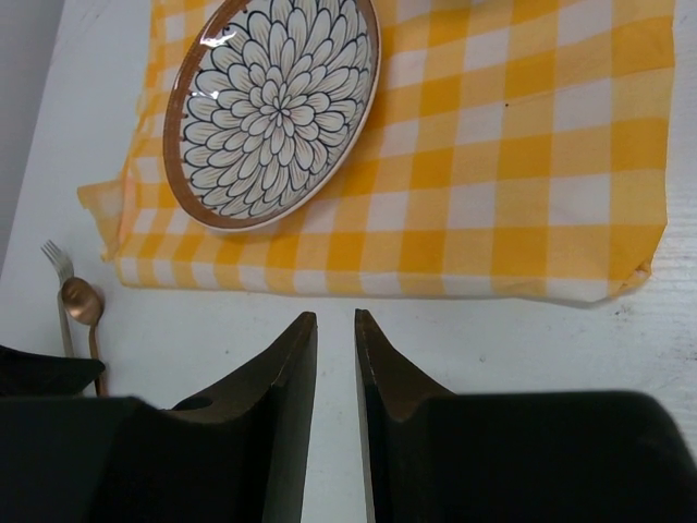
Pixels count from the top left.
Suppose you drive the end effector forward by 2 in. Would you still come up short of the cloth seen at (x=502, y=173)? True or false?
True

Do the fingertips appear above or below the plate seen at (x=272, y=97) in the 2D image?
In the 2D image, the fingertips are below the plate seen at (x=272, y=97).

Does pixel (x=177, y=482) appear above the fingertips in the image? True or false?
False.

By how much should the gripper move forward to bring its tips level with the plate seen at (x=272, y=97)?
Along the gripper's pointing direction, the plate seen at (x=272, y=97) lies ahead of the fingertips by 23.9 cm.

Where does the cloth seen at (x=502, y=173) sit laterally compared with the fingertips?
I need to move sideways to line up with the cloth seen at (x=502, y=173), and the move is 8.6 cm right.

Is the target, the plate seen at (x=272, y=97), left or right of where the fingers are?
Compared with the jaws, the plate seen at (x=272, y=97) is off to the left.

